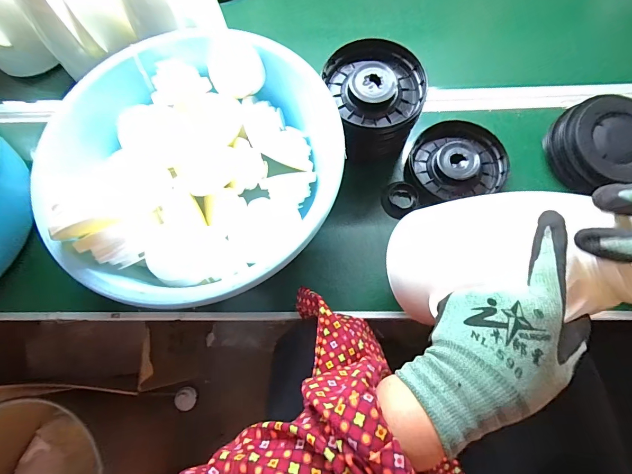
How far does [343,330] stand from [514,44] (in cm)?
109.1

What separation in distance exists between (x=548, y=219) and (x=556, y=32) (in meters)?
1.029

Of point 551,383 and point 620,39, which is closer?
point 551,383

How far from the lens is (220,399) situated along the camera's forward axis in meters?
1.130

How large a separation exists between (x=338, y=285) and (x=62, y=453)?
914mm

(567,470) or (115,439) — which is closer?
(567,470)

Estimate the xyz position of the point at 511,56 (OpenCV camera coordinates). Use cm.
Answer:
(59.8, -55.2, 105.3)

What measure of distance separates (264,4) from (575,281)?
0.699 meters

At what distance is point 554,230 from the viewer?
258 mm

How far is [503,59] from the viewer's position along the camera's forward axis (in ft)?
3.494

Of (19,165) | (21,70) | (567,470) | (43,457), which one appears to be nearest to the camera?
(567,470)

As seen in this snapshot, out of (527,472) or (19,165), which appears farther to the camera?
(19,165)

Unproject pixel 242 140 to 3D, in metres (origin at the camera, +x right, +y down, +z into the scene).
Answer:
(-0.108, -0.141, 0.503)

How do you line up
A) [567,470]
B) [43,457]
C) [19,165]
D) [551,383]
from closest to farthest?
[551,383], [567,470], [19,165], [43,457]

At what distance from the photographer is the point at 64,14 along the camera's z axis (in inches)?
18.22

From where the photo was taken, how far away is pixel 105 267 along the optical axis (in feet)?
1.258

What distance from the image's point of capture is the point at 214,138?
49.1cm

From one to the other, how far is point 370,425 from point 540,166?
0.505 meters

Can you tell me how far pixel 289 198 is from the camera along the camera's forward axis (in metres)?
0.503

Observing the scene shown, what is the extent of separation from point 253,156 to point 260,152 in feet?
0.040

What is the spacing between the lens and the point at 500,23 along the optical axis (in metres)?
1.023

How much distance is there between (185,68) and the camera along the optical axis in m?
0.480

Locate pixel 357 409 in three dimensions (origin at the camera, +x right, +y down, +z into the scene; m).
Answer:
(0.028, 0.115, 0.231)
